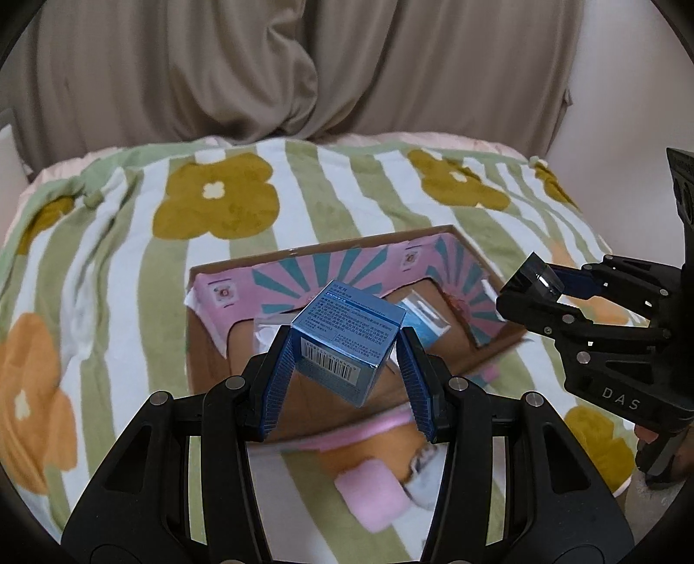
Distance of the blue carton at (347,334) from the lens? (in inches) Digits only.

4.0

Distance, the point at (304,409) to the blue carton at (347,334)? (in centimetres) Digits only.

20.9

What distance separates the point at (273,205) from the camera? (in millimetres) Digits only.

468

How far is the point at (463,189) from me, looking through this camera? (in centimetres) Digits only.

58.9

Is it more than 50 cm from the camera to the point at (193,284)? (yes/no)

no

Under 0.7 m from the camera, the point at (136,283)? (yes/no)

yes

